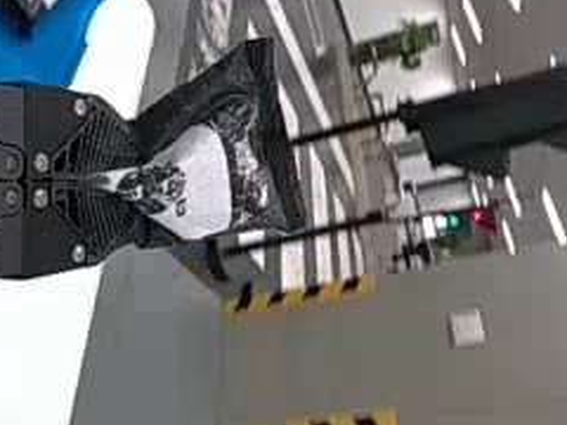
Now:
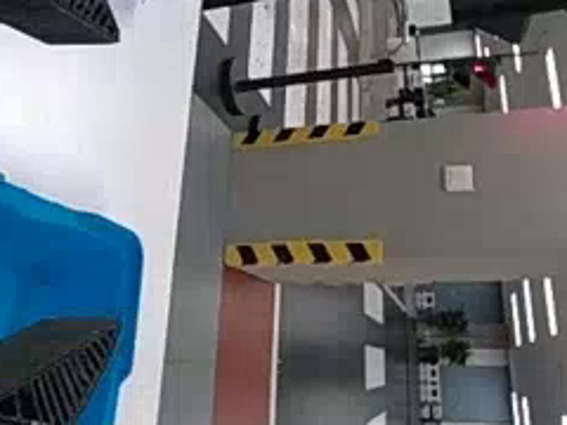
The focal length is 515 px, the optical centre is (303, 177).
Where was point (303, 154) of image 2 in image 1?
[299, 317]
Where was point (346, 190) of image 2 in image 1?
[347, 353]
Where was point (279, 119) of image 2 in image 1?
[275, 282]
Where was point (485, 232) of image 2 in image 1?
[509, 389]
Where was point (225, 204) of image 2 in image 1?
[217, 381]
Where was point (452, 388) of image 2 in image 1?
out of view
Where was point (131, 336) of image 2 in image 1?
out of view
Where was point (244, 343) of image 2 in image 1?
out of view
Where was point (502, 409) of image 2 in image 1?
out of view
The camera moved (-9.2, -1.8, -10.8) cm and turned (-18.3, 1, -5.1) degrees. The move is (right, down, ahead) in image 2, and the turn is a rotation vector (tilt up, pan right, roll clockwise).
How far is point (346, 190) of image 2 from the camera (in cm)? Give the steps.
Match in image 1: (347, 353)
Lens distortion: small
Corrected for the turn = (347, 353) rotated by (18.3, -1, 5.1) degrees = (328, 185)
Disparity in x = 328 − 346 = -18 px
Pixels from centre = 328 − 303 = 25 px
Depth = (focal length × move right − pixels from centre × move ahead) / disparity = (515 × (-9.2) − 25 × (-10.8)) / (-18) = (-4738 − (-270)) / (-18) = -4468 / (-18) = 248.2 cm
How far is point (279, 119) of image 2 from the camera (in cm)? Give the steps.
Match in image 1: (275, 282)
Lens distortion: small
Corrected for the turn = (275, 282) rotated by (18.3, -1, 5.1) degrees = (265, 113)
Disparity in x = 265 − 279 = -14 px
Pixels from centre = 265 − 303 = -38 px
Depth = (focal length × move right − pixels from centre × move ahead) / disparity = (515 × (-9.2) − (-38) × (-10.8)) / (-14) = (-4738 − 410.4) / (-14) = -5148.4 / (-14) = 367.7 cm
